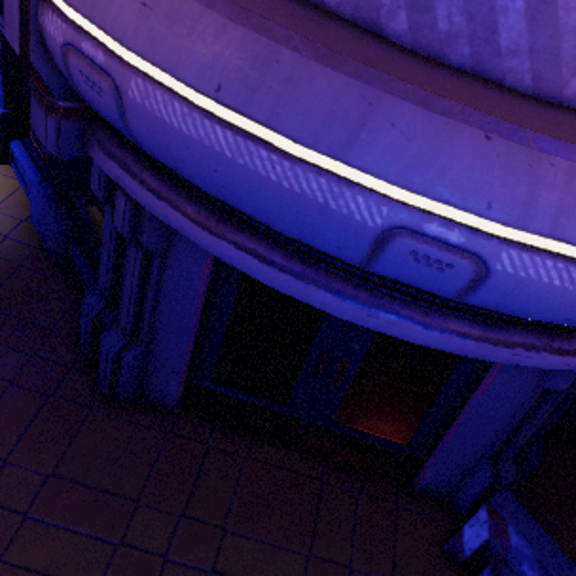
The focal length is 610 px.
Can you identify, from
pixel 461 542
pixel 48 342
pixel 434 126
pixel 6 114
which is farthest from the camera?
pixel 6 114

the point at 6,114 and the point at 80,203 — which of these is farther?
the point at 6,114

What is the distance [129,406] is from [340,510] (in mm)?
2588

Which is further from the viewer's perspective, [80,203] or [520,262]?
[80,203]

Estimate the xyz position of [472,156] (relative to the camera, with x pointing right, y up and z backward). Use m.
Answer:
(0.96, 0.68, -3.06)

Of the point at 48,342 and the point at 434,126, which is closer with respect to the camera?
the point at 434,126

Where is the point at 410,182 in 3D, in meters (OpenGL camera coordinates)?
(0.65, 0.55, -3.13)

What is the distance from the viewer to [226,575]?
571cm

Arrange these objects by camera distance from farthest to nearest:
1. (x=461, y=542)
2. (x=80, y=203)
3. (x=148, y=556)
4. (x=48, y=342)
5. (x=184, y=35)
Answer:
(x=80, y=203) → (x=48, y=342) → (x=461, y=542) → (x=148, y=556) → (x=184, y=35)

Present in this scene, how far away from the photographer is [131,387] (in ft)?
22.0

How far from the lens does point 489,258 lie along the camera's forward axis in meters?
3.25

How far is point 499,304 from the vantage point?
141 inches

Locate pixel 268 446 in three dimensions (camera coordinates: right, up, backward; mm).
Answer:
(-205, -1805, -6935)

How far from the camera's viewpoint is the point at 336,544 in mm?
6213

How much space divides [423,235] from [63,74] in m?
2.77

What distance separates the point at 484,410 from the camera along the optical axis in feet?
19.7

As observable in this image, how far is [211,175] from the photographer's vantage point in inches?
142

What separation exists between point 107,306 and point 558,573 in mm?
5299

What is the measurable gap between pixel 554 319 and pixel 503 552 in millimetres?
3409

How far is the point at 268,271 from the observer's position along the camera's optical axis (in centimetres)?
414

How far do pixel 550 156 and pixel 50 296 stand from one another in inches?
256

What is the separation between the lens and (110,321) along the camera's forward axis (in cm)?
670

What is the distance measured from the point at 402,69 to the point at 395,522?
16.5ft
